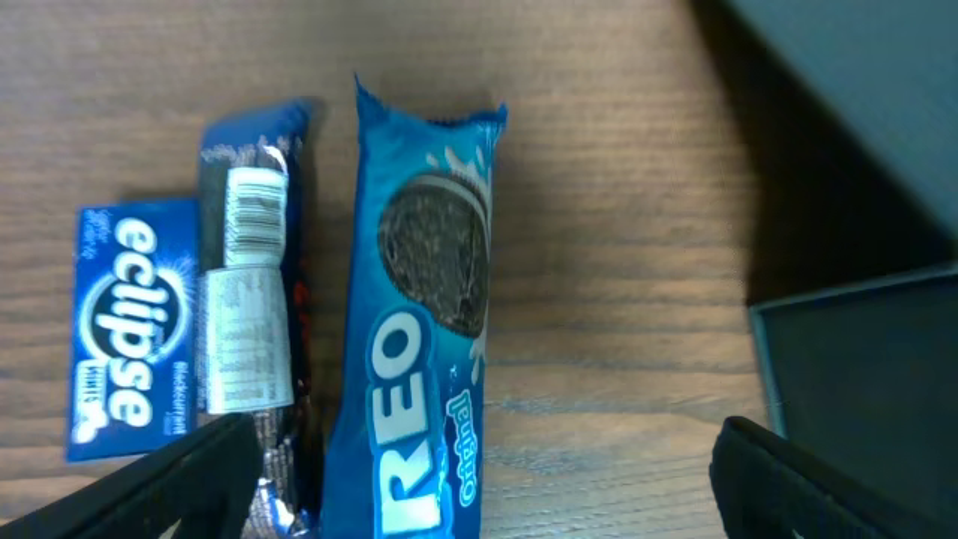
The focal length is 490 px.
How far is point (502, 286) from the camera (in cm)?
17.5
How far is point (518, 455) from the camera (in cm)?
16.5
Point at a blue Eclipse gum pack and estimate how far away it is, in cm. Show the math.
Location: (135, 256)
Edge pixels: (130, 455), (133, 205)
Size in pixels = √((133 − 130)² + (455 − 205)²) = 250 px
True size ≈ 7.5 cm
Distance from the camera = focal length × true size ÷ size in pixels = 490 × 7.5 ÷ 250 = 14.7 cm
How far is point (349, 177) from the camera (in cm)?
17.9
